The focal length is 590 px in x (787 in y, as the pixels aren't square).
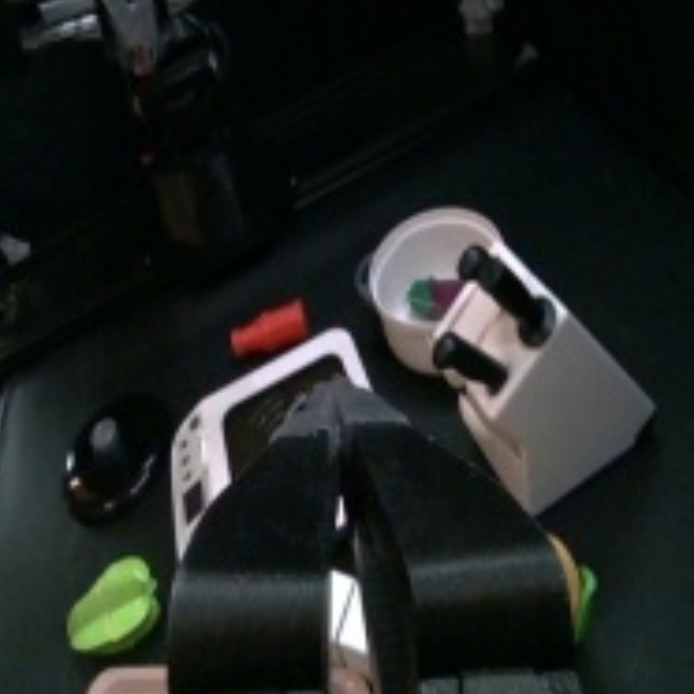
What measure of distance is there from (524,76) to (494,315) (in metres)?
0.456

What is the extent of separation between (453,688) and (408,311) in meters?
0.485

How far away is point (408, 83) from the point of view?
809mm

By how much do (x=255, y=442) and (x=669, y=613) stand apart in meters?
0.301

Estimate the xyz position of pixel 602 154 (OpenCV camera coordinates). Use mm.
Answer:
(275, -155, 645)

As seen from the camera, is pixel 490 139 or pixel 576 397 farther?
pixel 490 139

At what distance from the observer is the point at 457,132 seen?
0.743 metres

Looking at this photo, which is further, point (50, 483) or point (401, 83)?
point (401, 83)

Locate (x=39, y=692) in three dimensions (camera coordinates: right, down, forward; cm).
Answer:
(-23.7, 20.0, 43.6)

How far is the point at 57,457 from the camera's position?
0.583 metres

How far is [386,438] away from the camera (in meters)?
0.109

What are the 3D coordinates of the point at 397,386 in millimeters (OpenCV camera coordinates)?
(44, 26, 527)

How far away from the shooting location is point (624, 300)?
20.47 inches

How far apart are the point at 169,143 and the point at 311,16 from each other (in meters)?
0.260

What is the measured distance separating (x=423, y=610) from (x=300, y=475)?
30 mm

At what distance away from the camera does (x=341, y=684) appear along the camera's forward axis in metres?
0.374

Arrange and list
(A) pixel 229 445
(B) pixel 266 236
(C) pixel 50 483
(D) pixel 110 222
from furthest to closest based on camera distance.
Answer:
1. (D) pixel 110 222
2. (B) pixel 266 236
3. (C) pixel 50 483
4. (A) pixel 229 445

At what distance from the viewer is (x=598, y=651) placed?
1.203 ft

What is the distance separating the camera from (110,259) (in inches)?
29.36

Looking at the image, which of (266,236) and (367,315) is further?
(266,236)

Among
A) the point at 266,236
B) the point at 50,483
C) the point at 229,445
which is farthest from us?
the point at 266,236

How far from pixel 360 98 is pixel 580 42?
28.4cm

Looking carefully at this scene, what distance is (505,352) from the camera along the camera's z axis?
1.207 feet
